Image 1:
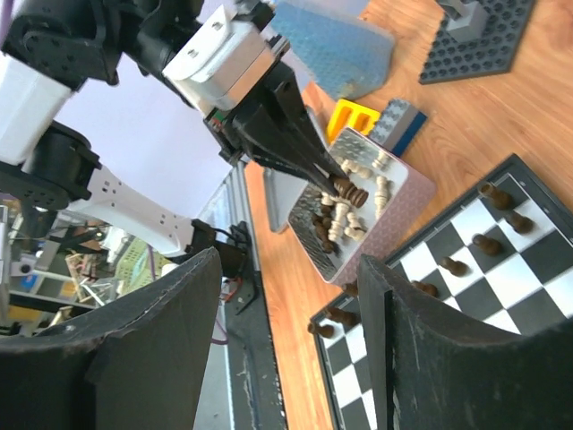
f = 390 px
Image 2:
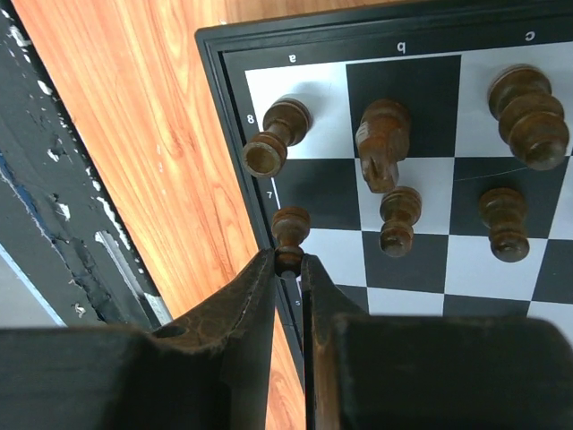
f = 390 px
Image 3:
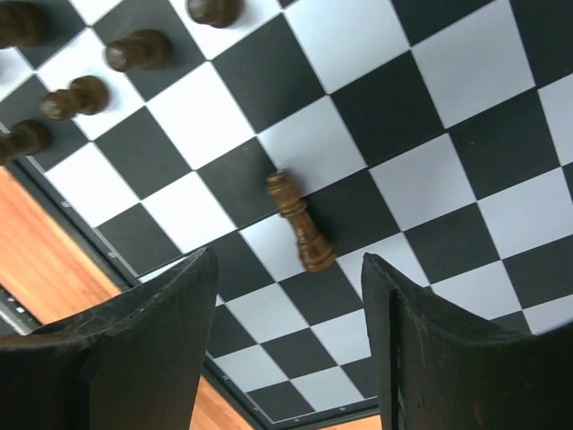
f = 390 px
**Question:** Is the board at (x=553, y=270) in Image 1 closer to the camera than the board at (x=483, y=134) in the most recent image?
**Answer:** no

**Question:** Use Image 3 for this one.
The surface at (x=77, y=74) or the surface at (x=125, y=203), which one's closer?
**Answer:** the surface at (x=77, y=74)

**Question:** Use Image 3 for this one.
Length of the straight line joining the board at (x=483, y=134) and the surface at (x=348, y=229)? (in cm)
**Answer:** 7.2 centimeters

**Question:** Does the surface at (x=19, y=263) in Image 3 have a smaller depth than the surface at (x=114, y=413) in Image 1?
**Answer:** no

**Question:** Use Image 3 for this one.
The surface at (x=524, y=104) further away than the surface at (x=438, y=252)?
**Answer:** no

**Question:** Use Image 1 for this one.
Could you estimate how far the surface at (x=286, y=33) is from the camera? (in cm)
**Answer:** 55.4 centimeters

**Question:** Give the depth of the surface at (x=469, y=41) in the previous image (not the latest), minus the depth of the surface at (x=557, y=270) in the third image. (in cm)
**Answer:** -6.8 centimeters

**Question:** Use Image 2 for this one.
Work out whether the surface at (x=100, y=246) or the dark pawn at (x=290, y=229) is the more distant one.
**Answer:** the surface at (x=100, y=246)

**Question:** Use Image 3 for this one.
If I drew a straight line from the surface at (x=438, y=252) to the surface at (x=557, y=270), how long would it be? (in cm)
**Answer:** 5.8 centimeters

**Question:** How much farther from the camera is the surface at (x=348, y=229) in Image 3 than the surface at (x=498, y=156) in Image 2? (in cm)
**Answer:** 5.7 centimeters

